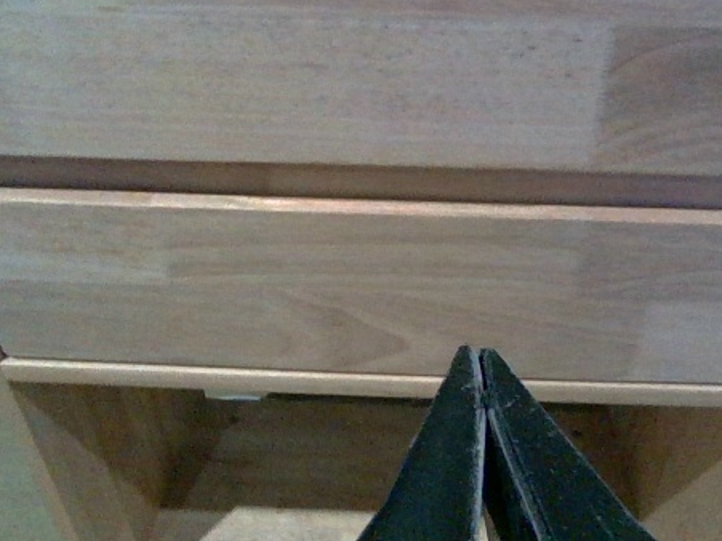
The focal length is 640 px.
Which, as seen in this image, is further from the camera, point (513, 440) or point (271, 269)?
point (271, 269)

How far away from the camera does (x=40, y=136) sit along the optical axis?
365mm

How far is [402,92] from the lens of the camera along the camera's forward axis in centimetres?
32.6

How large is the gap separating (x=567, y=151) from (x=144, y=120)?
0.230 m

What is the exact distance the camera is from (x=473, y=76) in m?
0.317

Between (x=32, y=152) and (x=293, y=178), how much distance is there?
0.147 metres

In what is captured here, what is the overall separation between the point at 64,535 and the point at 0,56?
0.440 meters

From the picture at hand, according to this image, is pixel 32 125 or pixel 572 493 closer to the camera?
pixel 572 493

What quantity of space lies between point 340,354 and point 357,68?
0.649ft

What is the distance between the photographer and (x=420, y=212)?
36.8 centimetres

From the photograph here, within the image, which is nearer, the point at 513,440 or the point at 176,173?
the point at 513,440

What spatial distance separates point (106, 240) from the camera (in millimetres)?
402

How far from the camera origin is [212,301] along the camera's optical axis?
422 millimetres

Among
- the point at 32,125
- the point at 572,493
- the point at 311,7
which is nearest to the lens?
the point at 572,493

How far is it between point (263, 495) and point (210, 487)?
6.7 cm

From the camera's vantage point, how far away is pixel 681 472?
0.625m

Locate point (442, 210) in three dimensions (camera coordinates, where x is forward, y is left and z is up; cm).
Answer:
(36.8, -4.8, 3.5)

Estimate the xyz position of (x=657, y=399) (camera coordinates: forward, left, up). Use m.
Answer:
(0.433, -0.206, -0.090)

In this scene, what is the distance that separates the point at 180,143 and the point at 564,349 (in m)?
0.271

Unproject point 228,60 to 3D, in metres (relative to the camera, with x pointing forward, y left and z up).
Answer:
(0.326, 0.067, 0.107)

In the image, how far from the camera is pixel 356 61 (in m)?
0.319

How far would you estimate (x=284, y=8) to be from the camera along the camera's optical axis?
30.8 cm

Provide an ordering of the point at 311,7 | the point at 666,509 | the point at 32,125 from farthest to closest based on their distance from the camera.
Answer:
the point at 666,509
the point at 32,125
the point at 311,7
